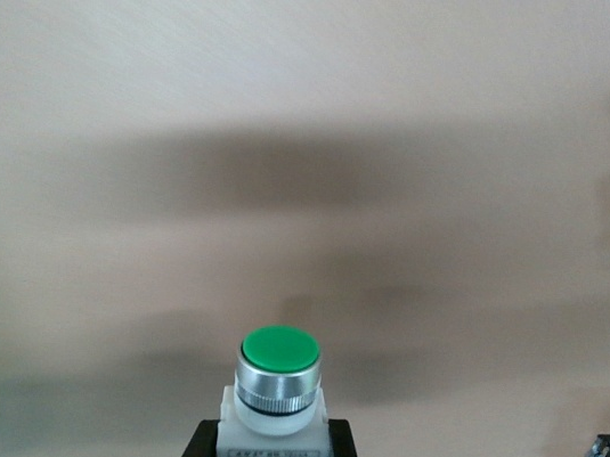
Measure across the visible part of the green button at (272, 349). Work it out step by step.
Actual size ≈ 2.4 cm
Edges: (242, 349), (318, 349)
Size in pixels = 318 − 242 = 76 px
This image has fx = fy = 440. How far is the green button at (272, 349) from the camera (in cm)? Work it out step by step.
Depth = focal length × actual size / size in pixels = 440 × 2.4 / 76 = 13.9 cm
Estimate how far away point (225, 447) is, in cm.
13.7
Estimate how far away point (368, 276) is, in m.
0.189
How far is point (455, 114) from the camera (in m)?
0.167
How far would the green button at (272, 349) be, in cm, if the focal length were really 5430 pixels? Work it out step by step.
Depth = focal length × actual size / size in pixels = 5430 × 2.4 / 76 = 171.5 cm
